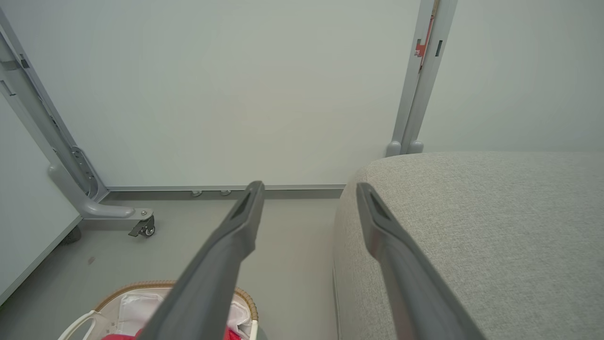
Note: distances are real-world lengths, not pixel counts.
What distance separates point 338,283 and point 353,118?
0.419 metres

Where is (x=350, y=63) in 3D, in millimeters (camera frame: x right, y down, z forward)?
(119, -257, 555)

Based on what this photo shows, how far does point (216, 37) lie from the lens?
0.522 m

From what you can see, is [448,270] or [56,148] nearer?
[448,270]

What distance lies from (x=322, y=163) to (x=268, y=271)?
0.343 metres

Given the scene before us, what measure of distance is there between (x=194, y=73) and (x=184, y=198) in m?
0.463

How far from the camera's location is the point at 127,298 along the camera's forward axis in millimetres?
408

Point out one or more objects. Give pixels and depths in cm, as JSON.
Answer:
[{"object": "basket", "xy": [142, 286], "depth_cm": 41.5}]

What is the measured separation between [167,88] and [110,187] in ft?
1.470

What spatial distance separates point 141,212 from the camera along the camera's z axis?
674 millimetres

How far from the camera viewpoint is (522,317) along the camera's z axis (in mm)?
177

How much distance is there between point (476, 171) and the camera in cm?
33.3

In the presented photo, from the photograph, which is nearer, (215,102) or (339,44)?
(339,44)

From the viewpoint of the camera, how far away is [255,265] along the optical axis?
0.607 m

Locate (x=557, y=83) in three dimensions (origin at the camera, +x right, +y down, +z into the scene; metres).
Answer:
(0.668, -0.224, 0.563)

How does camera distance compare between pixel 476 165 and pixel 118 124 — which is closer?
pixel 476 165

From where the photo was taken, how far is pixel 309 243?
2.165ft

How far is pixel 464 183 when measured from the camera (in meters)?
0.313
